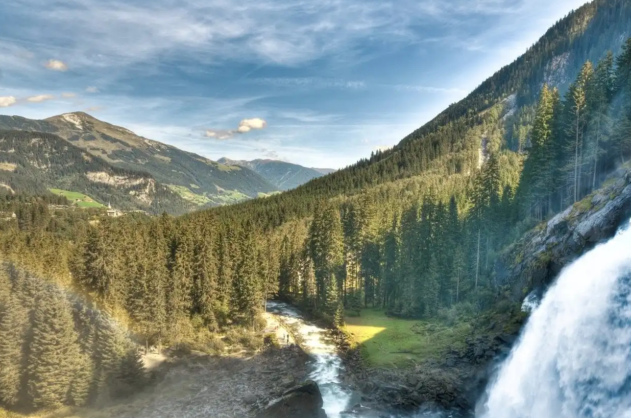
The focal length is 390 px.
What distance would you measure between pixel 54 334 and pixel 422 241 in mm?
52371

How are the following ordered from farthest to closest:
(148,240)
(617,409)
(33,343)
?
(148,240)
(33,343)
(617,409)

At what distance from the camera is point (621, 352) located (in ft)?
72.6

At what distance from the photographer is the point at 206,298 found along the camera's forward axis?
58402mm

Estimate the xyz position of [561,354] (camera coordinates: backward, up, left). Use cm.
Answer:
(-2590, -1029, -1737)

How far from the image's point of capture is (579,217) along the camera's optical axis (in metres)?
40.1

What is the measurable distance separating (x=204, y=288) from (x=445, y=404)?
37.8m

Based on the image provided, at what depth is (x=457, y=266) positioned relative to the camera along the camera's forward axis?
60795 mm

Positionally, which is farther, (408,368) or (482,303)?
(482,303)

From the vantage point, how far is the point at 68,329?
39.5m

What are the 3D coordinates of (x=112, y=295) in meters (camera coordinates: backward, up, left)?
(-51.85, -11.40, 25.84)

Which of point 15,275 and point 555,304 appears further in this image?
point 15,275

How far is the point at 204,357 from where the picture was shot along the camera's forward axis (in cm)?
4992

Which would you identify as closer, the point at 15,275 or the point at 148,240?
the point at 15,275

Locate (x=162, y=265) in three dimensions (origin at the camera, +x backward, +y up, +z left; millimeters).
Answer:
(-56552, -8302, 21307)

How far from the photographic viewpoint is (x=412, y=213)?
75377 mm

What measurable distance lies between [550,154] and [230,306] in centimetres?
5273

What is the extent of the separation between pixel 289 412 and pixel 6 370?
90.4 feet

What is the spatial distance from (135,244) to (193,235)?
813 centimetres

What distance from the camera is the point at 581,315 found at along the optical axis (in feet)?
86.7

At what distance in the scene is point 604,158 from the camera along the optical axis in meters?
49.2

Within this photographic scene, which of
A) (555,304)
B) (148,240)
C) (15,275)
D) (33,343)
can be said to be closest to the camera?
(555,304)

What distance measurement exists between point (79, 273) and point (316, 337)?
106 feet
